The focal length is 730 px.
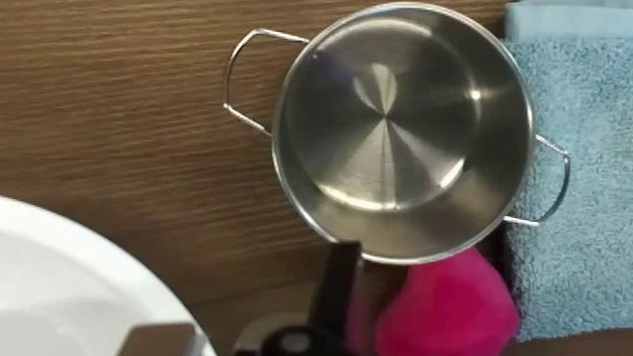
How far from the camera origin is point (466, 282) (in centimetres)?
30.0

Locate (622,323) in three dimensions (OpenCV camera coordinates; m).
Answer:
(0.140, 0.068, 0.318)

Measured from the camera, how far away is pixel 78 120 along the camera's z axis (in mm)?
334

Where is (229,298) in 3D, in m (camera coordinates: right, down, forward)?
(-0.040, 0.056, 0.350)

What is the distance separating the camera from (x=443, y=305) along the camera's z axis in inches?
11.92

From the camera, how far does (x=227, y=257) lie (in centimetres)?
34.6

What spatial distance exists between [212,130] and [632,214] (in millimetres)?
192

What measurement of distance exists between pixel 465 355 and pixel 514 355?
2.37 inches

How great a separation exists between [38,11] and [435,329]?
0.695 feet

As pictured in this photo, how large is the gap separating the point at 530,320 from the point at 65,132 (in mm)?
219

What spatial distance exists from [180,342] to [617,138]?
0.247 meters

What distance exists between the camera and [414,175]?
33.0 cm

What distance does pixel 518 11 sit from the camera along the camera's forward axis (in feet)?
0.968

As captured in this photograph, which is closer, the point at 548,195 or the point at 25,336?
the point at 548,195

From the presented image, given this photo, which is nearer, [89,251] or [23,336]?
[89,251]

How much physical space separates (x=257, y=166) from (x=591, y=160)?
0.489ft

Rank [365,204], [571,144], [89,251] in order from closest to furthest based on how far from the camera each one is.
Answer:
[89,251], [571,144], [365,204]

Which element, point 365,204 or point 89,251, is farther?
point 365,204

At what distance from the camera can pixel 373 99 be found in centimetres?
32.3

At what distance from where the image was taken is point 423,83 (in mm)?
321

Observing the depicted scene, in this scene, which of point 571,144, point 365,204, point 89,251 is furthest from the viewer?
point 365,204

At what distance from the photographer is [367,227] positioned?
0.309m

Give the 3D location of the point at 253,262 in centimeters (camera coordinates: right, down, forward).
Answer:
(-2.8, 3.9, 34.7)
